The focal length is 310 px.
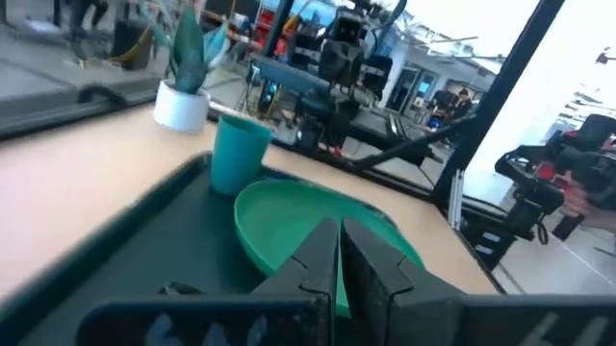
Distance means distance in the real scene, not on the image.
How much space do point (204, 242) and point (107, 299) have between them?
0.112 meters

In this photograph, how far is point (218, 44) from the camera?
62.2 cm

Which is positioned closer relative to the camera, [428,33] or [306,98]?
[306,98]

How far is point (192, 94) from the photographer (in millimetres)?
619

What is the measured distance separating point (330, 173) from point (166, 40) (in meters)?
0.431

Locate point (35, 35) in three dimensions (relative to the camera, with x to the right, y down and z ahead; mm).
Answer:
(-3073, -1573, 3440)

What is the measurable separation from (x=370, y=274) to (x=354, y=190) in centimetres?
60.5

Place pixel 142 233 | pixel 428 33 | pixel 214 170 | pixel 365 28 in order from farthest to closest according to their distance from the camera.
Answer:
pixel 428 33 > pixel 365 28 > pixel 214 170 > pixel 142 233

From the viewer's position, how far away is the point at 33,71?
2.665 m

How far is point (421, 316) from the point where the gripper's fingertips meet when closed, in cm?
6.4

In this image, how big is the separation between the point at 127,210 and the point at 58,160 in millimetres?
142

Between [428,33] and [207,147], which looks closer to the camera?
[207,147]

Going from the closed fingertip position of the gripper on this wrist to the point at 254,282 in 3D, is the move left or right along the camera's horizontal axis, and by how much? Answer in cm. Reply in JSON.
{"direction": "left", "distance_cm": 6.7}

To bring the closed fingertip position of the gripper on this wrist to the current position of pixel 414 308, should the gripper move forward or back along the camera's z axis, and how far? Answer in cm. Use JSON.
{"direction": "back", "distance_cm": 6.1}

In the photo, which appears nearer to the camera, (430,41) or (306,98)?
(306,98)

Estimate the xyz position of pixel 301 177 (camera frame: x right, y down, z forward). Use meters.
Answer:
(-0.018, 0.003, 0.627)

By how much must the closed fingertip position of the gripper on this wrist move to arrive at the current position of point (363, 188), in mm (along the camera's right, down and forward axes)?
(107, 10, 589)

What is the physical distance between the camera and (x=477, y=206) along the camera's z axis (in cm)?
82.3

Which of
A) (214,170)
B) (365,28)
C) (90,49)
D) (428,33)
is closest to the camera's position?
(214,170)

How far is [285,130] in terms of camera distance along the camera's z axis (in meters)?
0.789

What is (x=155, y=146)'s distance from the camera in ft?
1.657

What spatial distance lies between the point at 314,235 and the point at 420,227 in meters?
0.582

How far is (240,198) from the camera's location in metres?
0.376

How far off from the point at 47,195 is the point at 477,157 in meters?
0.900

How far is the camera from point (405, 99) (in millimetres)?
3292

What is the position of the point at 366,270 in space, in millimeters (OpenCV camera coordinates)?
(13, 22, 72)

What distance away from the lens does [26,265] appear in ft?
0.781
